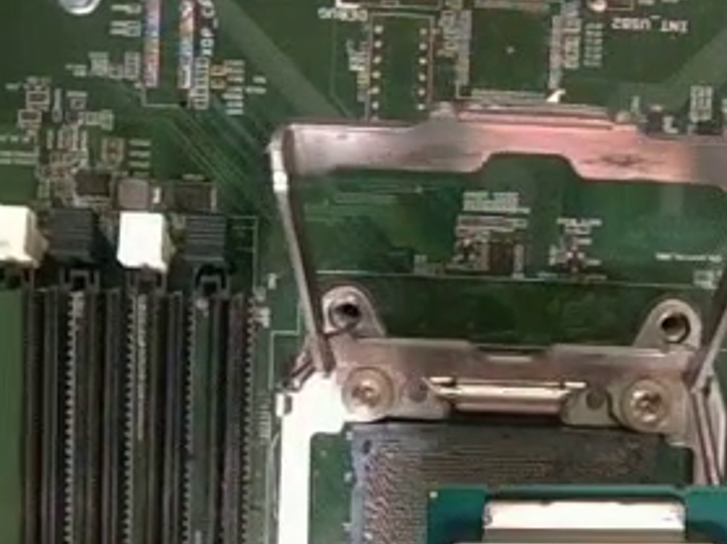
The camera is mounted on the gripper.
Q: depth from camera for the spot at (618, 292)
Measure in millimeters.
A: Approx. 174 millimeters
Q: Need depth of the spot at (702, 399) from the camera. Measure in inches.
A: Approx. 6.6 inches
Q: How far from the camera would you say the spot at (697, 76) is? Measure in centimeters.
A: Approx. 16.9 centimeters
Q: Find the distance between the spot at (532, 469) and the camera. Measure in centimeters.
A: Approx. 17.3 centimeters
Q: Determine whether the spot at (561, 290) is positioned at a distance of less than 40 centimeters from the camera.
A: Yep
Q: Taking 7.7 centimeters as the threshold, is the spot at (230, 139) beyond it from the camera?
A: Yep
